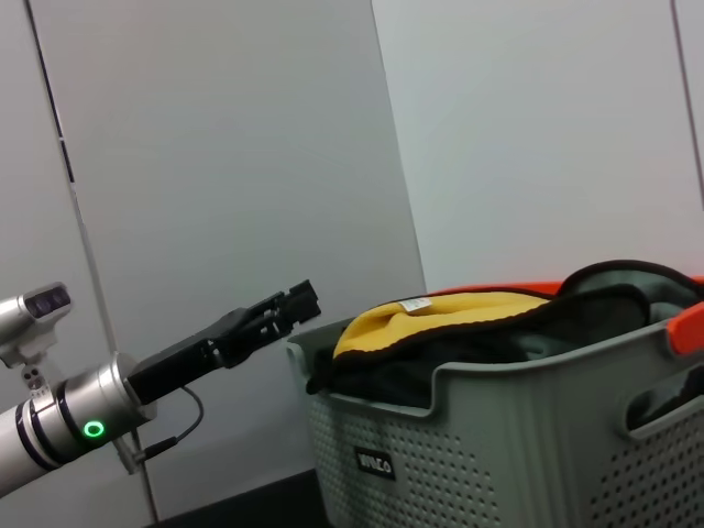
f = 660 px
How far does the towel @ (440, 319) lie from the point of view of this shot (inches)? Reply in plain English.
The depth of the towel @ (440, 319) is 20.4in.

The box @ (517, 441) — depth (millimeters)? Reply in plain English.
Along the camera's viewing axis, the box @ (517, 441) is 392mm out.

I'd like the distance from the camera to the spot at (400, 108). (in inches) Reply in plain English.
The spot at (400, 108) sits 33.7in from the camera.

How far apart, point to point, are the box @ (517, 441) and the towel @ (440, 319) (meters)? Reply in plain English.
The distance separating the box @ (517, 441) and the towel @ (440, 319) is roughly 0.143m.

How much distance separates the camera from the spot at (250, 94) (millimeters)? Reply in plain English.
The camera sees the spot at (250, 94) at a depth of 802mm.

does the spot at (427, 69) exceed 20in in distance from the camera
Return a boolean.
true

